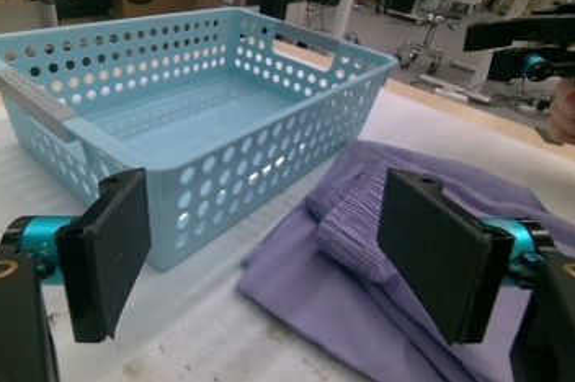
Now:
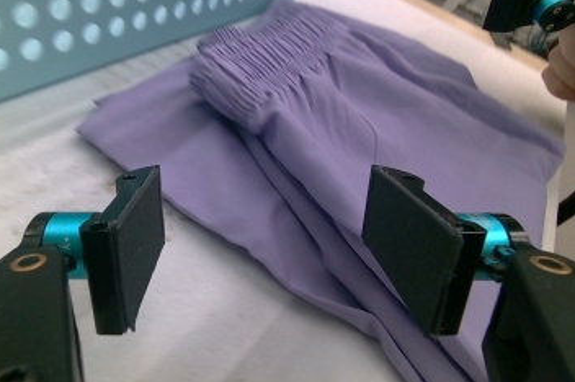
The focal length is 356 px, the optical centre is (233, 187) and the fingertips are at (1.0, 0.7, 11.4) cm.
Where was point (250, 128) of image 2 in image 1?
[372, 279]
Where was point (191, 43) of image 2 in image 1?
[293, 190]
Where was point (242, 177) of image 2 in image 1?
[371, 320]
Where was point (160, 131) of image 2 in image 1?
[297, 282]
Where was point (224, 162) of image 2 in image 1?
[353, 307]
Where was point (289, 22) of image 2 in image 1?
[374, 172]
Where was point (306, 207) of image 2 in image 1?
[434, 349]
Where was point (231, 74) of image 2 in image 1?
[351, 237]
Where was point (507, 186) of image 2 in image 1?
out of view
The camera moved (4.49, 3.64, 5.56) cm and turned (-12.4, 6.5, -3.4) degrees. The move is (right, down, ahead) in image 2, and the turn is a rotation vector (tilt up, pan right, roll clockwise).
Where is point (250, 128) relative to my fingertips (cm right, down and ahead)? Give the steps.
Same point in image 1: (372, 279)
Lens distortion: small
With the camera's turn undone = (372, 279) rotated by (12.4, -6.5, 3.4) degrees = (320, 204)
Parallax in y = 204 - 128 = 76 px
Pixels from centre = 204 - 187 = 17 px
Depth = (focal length × move down - pixels from centre × move ahead) / parallax = (356 × 3.64 - 17 × 5.56) / 76 = (1295.84 - 94.52) / 76 = 1201.32 / 76 = 15.8 cm
Right of the camera = (x - centre x) × depth / focal length = (250 - 233) × 15.8 / 356 = 0.8 cm
Down from the camera = (y - centre y) × depth / focal length = (128 - 187) × 15.8 / 356 = -2.6 cm
Offset = (right, down, depth) - fingertips = (0.8, -2.6, 15.8) - (1.0, 0.7, 11.4) = (-0.2, -3.3, 4.4) cm
Between the fingers? no
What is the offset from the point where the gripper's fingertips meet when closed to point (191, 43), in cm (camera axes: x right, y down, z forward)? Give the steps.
Same point in image 1: (293, 190)
Lens distortion: small
With the camera's turn undone = (293, 190) rotated by (12.4, -6.5, 3.4) degrees = (255, 115)
Parallax in y = 115 - 43 = 72 px
Pixels from centre = 115 - 187 = -72 px
Depth = (focal length × move down - pixels from centre × move ahead) / parallax = (356 × 3.64 - (-72) × 5.56) / 72 = (1295.84 - (-400.32)) / 72 = 1696.16 / 72 = 23.6 cm
Right of the camera ≈ -2.8 cm
Down from the camera ≈ -9.7 cm
Offset = (right, down, depth) - fingertips = (-2.8, -9.7, 23.6) - (1.0, 0.7, 11.4) = (-3.8, -10.4, 12.2) cm
Between the fingers? no
